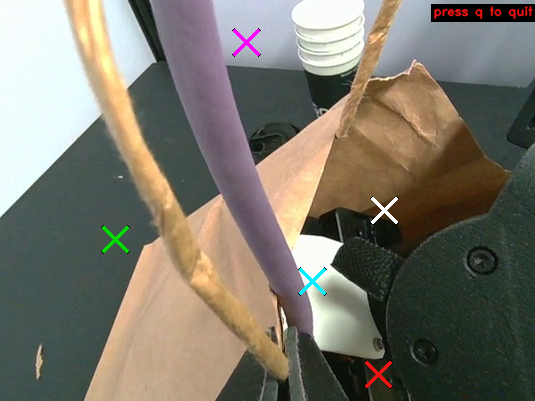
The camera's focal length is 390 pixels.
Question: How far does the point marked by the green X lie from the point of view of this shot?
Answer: Roughly 21.0 in.

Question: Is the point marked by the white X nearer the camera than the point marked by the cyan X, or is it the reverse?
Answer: The point marked by the cyan X.

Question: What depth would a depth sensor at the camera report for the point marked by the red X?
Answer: Roughly 6.7 in.

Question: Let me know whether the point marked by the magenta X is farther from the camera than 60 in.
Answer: No.

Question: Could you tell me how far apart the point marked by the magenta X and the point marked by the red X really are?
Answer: Roughly 28.6 in.

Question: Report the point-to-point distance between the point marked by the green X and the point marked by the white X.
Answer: Roughly 16.3 in.

